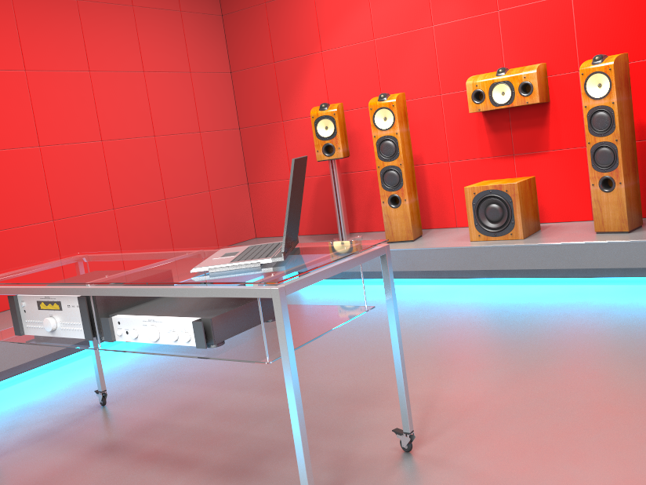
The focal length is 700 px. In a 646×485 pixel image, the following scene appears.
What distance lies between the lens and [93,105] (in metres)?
5.01

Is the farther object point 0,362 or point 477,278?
point 477,278

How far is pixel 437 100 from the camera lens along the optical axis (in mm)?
5122

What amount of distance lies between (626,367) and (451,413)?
745 mm

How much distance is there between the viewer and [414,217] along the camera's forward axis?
491 cm

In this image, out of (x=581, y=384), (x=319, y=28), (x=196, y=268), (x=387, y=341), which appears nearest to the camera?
(x=196, y=268)

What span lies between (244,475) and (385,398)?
27.4 inches

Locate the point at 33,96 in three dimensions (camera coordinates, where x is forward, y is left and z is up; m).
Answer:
(4.63, 1.92, 0.96)

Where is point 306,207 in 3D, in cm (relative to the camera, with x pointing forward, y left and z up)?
(600, 14, 30)

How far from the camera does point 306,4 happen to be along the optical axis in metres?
5.60

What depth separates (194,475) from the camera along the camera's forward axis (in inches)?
90.5

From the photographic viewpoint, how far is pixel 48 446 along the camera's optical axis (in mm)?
2736

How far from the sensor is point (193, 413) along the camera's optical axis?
9.40ft

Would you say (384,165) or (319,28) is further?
(319,28)

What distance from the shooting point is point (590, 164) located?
13.4ft

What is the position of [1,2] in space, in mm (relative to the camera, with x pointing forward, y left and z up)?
(4469, 2054, 1534)

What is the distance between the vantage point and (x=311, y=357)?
3380 mm

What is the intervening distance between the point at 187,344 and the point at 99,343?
0.38 metres

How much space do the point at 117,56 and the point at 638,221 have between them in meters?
3.80

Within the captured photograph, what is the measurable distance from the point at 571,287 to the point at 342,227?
1819mm

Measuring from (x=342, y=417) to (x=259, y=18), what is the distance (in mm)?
4218

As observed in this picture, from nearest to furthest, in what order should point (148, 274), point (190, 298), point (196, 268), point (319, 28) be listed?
point (196, 268) < point (148, 274) < point (190, 298) < point (319, 28)

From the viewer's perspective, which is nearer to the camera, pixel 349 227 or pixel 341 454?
pixel 341 454
